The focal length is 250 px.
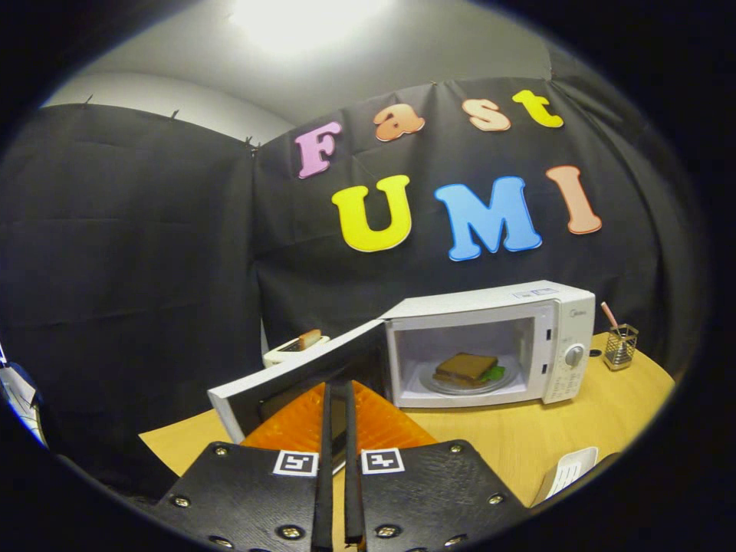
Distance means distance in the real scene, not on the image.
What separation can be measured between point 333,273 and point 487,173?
75.0 cm

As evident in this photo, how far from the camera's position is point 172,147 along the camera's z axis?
713 millimetres

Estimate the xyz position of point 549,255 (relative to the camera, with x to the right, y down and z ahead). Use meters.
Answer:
(0.618, -0.085, 0.687)

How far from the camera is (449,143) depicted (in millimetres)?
817

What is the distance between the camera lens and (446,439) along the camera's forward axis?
33.2 centimetres

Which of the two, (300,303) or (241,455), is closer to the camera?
(241,455)

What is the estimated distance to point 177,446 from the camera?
0.909 feet

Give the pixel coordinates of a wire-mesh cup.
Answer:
(622, 346)

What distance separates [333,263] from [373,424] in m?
0.93

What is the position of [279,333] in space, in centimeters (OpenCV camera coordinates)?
(-41.0, 30.6, 109.4)

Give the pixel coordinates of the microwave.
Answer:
(492,342)

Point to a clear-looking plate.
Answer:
(454,389)

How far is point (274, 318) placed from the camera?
43.13 inches

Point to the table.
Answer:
[531,433]

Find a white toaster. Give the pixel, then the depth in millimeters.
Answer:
(290, 349), 577 millimeters

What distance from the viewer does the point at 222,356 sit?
0.86 m

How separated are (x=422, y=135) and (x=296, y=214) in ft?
2.25

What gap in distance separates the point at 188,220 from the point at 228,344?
2.046 feet

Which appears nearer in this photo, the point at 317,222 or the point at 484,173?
the point at 484,173

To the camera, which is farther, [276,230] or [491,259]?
[276,230]

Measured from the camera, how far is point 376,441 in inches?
3.17

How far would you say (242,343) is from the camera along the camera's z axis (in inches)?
38.09
